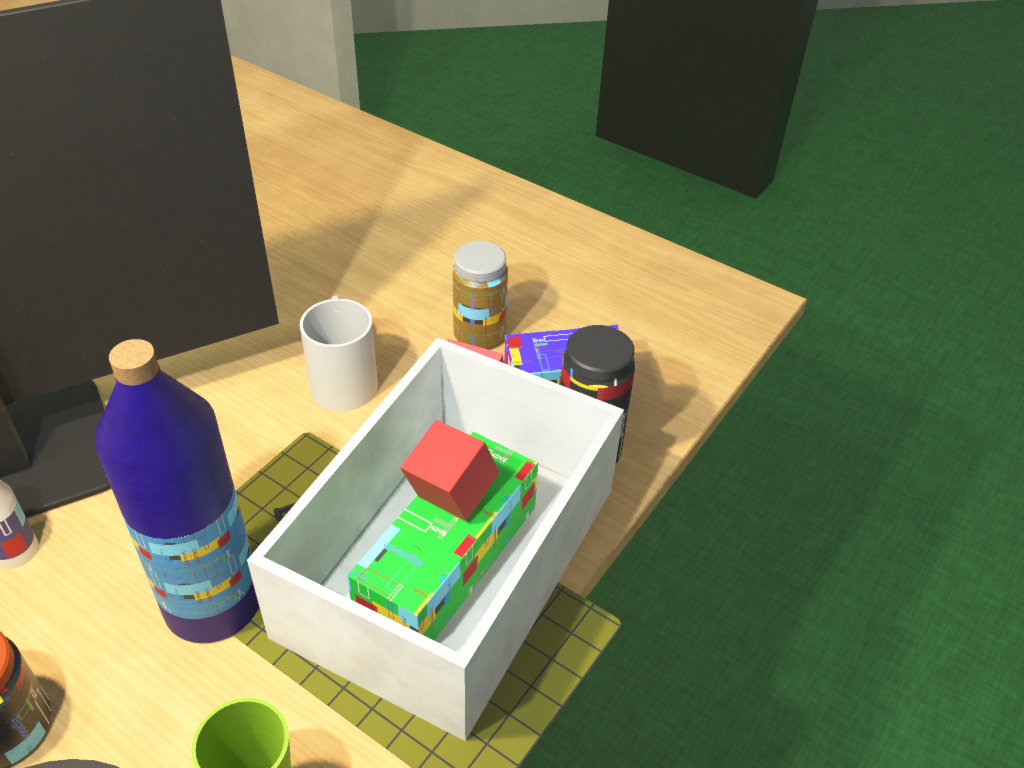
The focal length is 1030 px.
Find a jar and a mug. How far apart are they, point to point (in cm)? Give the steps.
Jar: pixel (480, 294), depth ≈ 111.3 cm
Mug: pixel (340, 364), depth ≈ 105.6 cm
Offset across the image ≈ 16.2 cm
Depth offset = 111.3 - 105.6 = 5.7 cm
Straight-line distance = sqrt(offset across the image^2 + depth offset^2) = sqrt(16.2^2 + 5.7^2) = 17.2 cm
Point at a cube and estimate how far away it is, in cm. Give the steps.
Pixel: (450, 469)
Opposite edges: (416, 445), (485, 492)
Apparent span = sqrt((485 - 416)^2 + (492 - 445)^2) = 83 px
Physical span ≈ 7.3 cm
Distance = focal length * physical span / apparent span = 1030 * 7.3 / 83 = 90.6 cm
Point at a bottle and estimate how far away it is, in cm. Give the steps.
Pixel: (176, 497)
Opposite edges: (121, 511), (229, 468)
Apparent span = sqrt((229 - 121)^2 + (511 - 468)^2) = 116 px
Physical span ≈ 8.5 cm
Distance = focal length * physical span / apparent span = 1030 * 8.5 / 116 = 75.5 cm
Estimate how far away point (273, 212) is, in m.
1.350
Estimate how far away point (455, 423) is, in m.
1.074
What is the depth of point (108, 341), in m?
1.002
